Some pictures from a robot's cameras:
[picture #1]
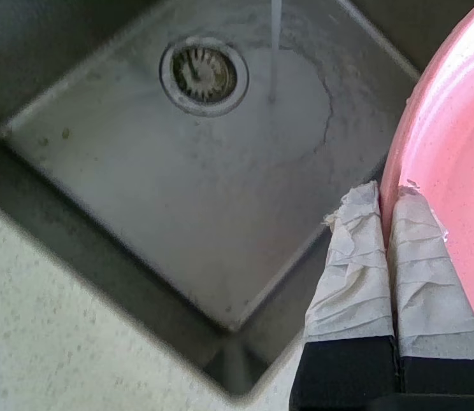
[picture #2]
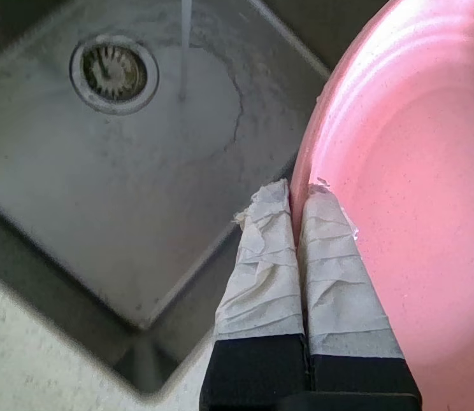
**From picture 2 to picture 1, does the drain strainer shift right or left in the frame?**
right

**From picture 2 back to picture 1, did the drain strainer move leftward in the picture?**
no

